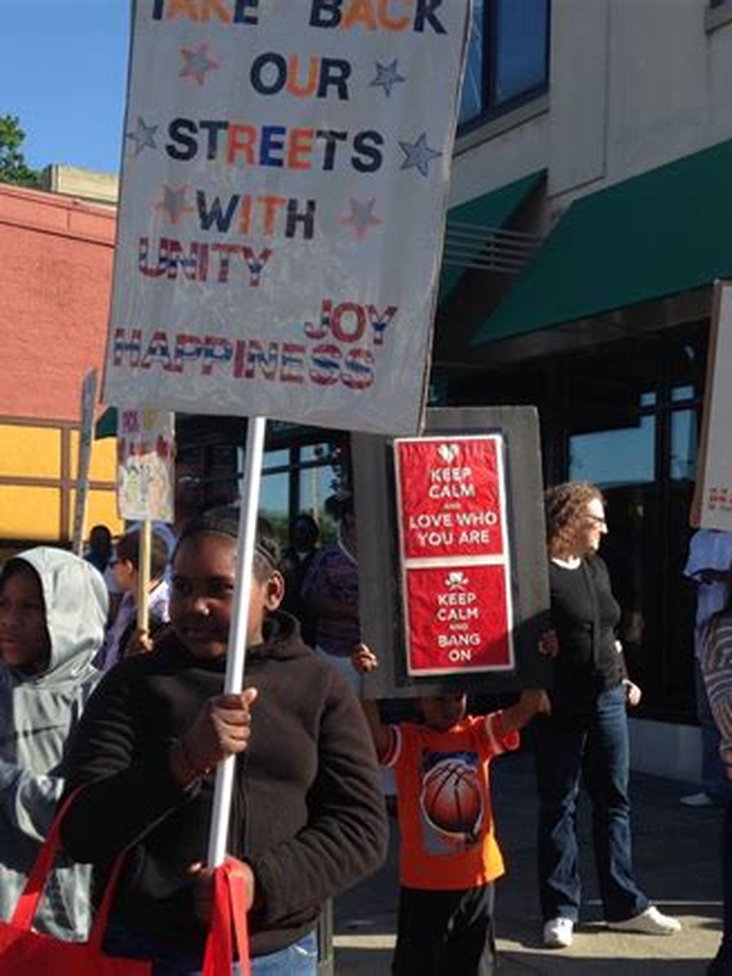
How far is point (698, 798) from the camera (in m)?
7.734
